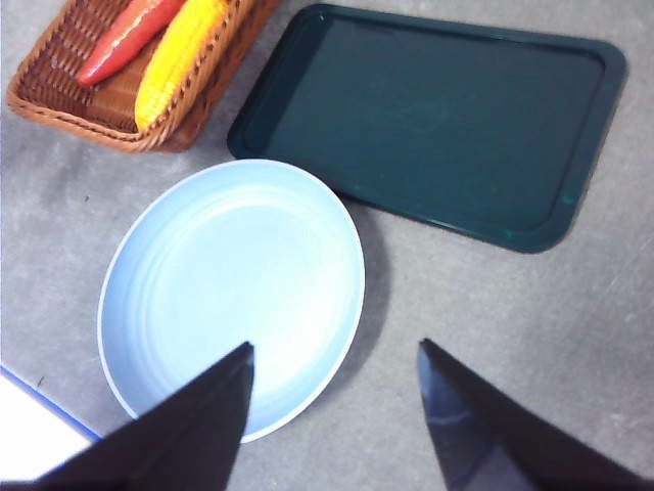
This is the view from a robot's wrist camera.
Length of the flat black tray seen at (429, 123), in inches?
10.5 inches

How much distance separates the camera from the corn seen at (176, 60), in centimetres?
35.2 centimetres

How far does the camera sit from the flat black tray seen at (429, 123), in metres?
0.334 metres

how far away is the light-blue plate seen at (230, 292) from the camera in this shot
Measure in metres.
0.337 metres

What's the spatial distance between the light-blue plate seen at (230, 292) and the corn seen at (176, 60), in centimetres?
18.0 centimetres

